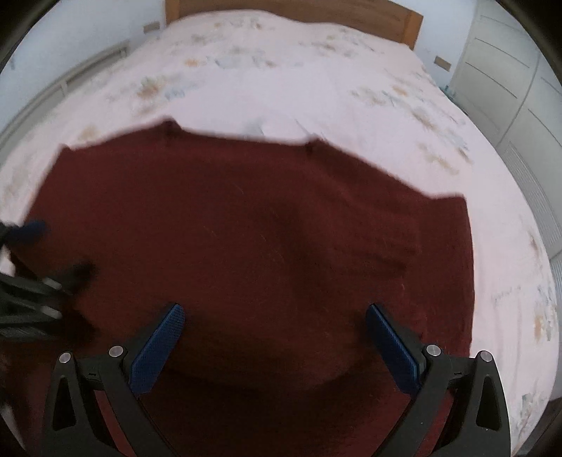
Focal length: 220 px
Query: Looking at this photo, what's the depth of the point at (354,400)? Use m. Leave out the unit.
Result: 0.100
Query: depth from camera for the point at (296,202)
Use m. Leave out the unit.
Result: 0.158
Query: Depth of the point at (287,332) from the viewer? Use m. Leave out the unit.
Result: 0.120
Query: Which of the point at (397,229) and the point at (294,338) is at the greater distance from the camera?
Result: point at (397,229)
